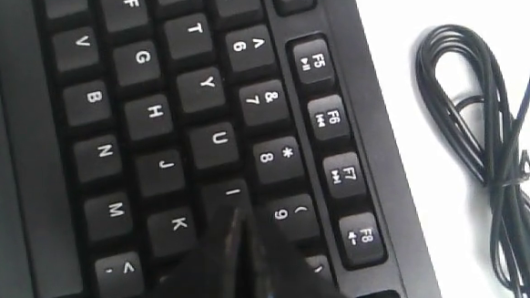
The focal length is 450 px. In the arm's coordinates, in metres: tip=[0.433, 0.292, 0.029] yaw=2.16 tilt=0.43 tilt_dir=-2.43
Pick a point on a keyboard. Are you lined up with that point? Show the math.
Keyboard: pixel (148, 83)
Going straight down, the gripper lands at: (245, 248)
Error right in the picture: about -0.033 m
Error up in the picture: about 0.052 m
Picture right, in the arm's axes = (cos(yaw), sin(yaw)) = (cos(2.16), sin(2.16)) = (-0.556, 0.831)
Picture up, in the arm's axes = (-sin(yaw), cos(yaw)) = (-0.831, -0.556)
Move = error right * picture right + error up * picture up = -0.033 * (-0.556, 0.831) + 0.052 * (-0.831, -0.556) = (-0.025, -0.056) m
Target = tip + move = (0.433, 0.292) + (-0.025, -0.056) = (0.408, 0.236) m
Distance to move = sqrt((-0.025)^2 + (-0.056)^2) = 0.061 m
Lined up (within 0.02 m)? 0.061 >= 0.02, so no
